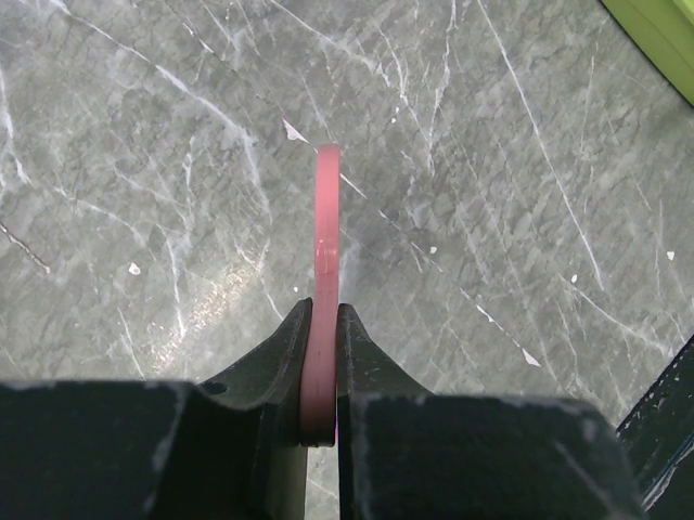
**Question:** What is the true 3D distance from the brush at (328, 217) to pixel (223, 153)?
**Answer:** 0.228 metres

**Question:** So is the brush at (328, 217) further from the camera than 0.2 metres, would you say?
**Answer:** No

**Question:** how far is it pixel (225, 172) to pixel (85, 85)
**Answer:** 0.133 metres

